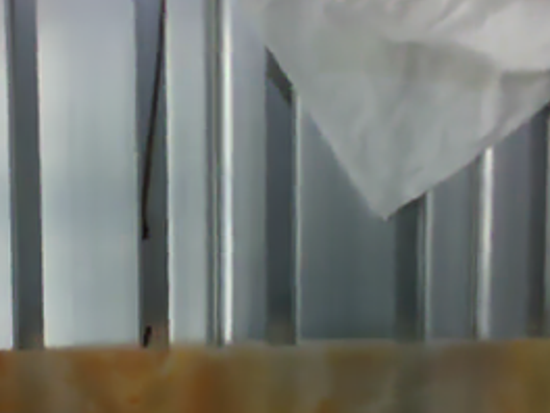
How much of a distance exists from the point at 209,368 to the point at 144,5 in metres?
0.114

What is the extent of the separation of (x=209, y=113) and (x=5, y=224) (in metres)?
0.072

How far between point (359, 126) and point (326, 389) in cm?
8.2

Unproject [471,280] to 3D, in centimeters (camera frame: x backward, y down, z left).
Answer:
(-30.2, 2.3, -6.0)

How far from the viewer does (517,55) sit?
29.2 centimetres

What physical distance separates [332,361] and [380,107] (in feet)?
0.262

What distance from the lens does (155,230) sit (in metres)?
0.291

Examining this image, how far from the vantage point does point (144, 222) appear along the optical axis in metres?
0.290

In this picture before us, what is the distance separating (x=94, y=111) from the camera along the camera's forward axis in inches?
11.28

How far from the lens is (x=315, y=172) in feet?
0.967

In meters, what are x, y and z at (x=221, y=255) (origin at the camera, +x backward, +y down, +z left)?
(-0.294, 0.015, 0.016)

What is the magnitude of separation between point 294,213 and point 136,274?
0.173 feet

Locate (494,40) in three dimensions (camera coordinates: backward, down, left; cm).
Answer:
(-29.2, -4.9, -6.4)

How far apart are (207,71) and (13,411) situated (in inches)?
4.83

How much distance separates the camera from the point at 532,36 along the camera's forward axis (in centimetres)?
29.1

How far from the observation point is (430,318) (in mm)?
301

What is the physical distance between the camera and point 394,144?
0.295m

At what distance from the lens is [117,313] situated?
291mm
